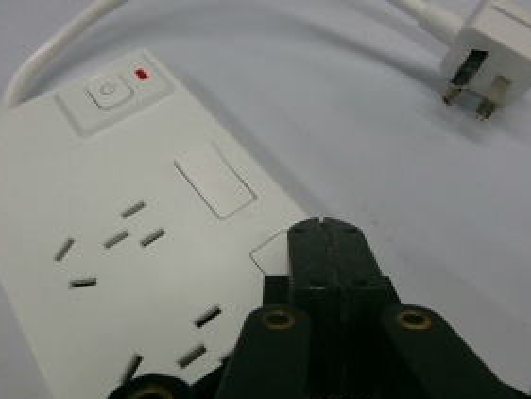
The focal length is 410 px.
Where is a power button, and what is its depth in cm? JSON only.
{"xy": [108, 89], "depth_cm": 15.4}
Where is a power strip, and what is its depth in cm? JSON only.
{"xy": [133, 214], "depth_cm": 12.9}
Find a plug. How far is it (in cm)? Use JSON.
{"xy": [505, 42], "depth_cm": 15.3}
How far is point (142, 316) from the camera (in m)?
0.112
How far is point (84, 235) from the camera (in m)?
0.126
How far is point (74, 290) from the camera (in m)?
0.117
